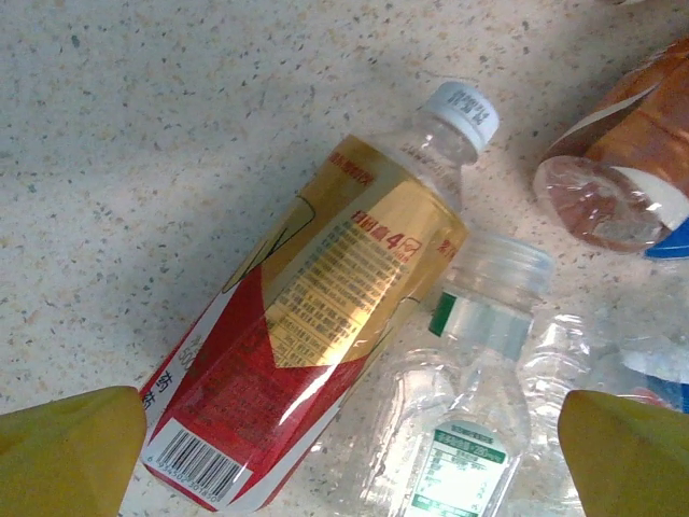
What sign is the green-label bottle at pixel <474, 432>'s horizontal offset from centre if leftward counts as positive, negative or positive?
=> Negative.
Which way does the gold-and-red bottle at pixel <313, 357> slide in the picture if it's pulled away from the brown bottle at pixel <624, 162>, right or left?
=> Left.
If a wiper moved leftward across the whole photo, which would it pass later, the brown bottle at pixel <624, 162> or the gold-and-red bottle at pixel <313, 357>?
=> The gold-and-red bottle.
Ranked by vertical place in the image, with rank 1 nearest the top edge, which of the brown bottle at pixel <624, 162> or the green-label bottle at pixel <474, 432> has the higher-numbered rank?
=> The green-label bottle.
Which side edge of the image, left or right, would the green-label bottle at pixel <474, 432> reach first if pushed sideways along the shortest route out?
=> Right.
